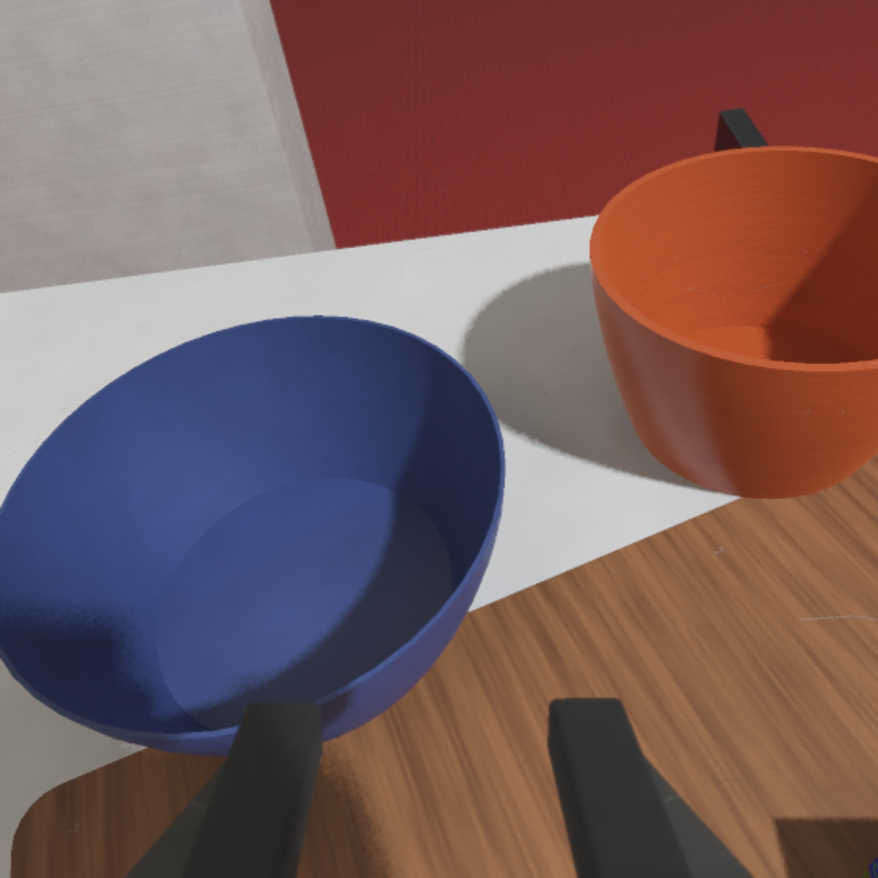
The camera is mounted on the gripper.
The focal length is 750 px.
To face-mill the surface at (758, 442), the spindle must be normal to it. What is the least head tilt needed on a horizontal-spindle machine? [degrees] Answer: 13
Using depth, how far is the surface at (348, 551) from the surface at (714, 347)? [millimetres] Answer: 183
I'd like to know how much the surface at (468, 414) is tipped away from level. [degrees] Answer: 77
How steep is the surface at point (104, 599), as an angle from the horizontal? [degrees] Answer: 68
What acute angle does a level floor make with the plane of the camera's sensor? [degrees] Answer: 43
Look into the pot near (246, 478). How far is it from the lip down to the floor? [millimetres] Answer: 67
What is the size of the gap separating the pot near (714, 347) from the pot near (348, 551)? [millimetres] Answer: 51
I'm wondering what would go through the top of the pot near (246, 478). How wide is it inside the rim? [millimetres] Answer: 156
